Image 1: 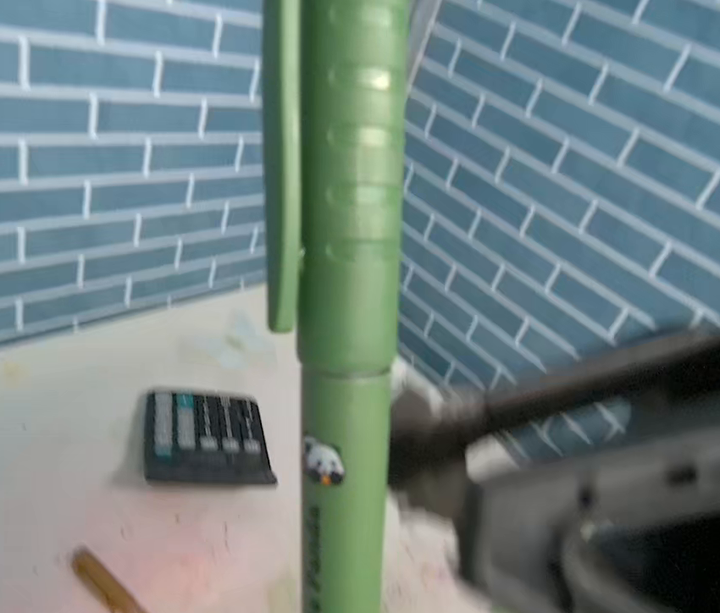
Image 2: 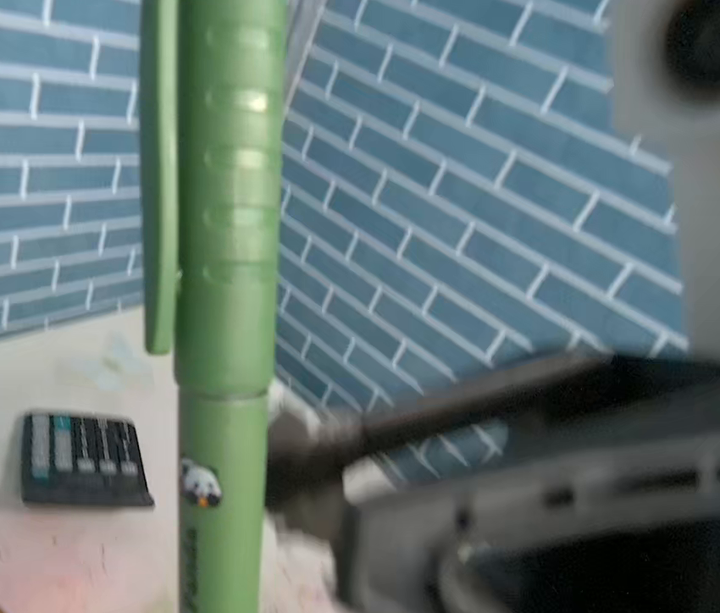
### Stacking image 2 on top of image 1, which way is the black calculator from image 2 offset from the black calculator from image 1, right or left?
left

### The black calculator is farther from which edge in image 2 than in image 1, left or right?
right

